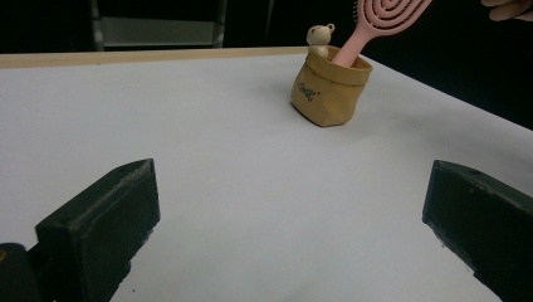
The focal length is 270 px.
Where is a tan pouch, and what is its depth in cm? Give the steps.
Location: (328, 86)
Opposite edges: (299, 74), (356, 99)
Apparent size = √((356 - 299)² + (99 - 74)²) = 62 px
Physical size ≈ 7.5 cm
Distance from the camera = focal length · physical size / apparent size = 270 · 7.5 / 62 = 32.7 cm
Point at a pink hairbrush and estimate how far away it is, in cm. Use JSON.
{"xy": [385, 15], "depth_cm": 31.1}
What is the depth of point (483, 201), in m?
0.067
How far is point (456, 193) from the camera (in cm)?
7.4
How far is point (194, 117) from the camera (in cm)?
28.9
